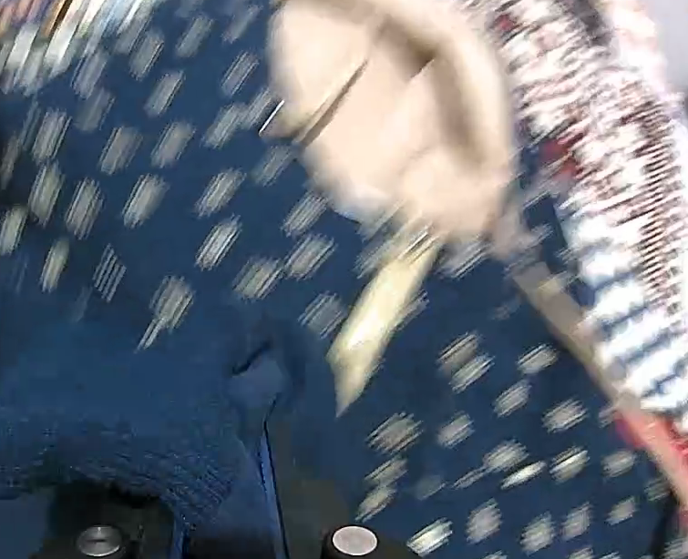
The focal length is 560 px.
* **camera depth of the point at (323, 177):** 0.233 m
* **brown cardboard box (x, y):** brown cardboard box not found
